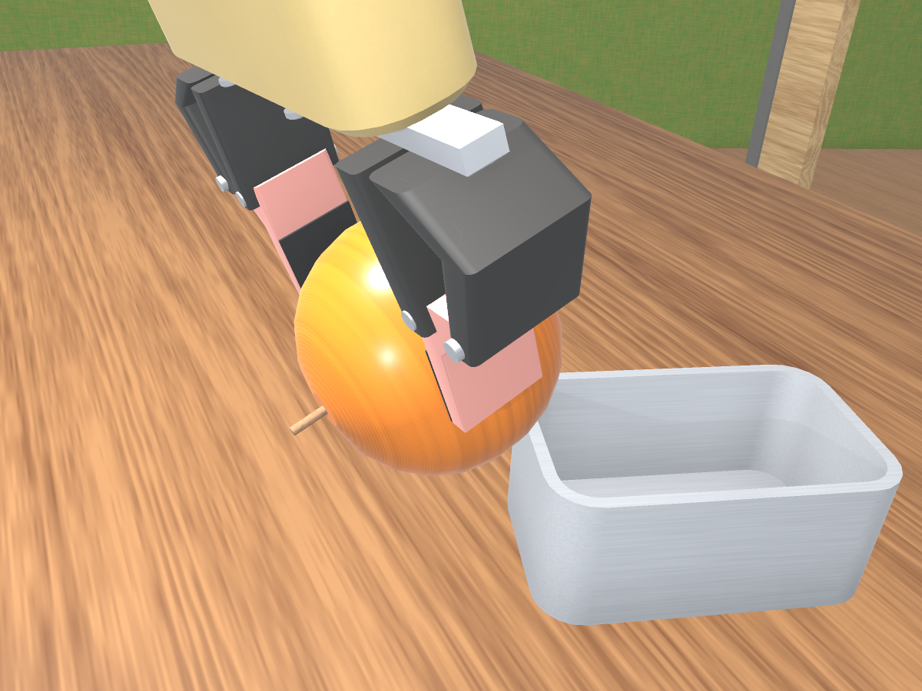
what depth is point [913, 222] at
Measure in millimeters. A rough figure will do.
2645
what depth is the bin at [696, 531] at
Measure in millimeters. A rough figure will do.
317
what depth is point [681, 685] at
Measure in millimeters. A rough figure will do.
314
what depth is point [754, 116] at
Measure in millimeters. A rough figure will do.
3213
